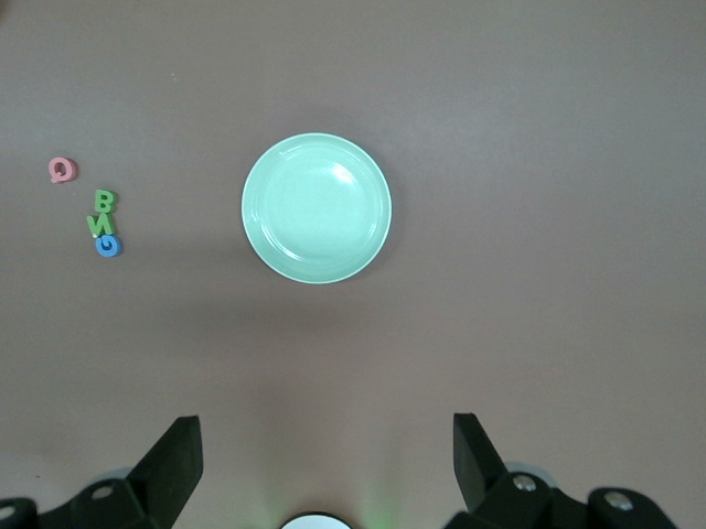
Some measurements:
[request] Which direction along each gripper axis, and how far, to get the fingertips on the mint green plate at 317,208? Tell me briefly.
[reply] It needs 0.037 m to the left, 0.089 m up and 0.434 m forward.
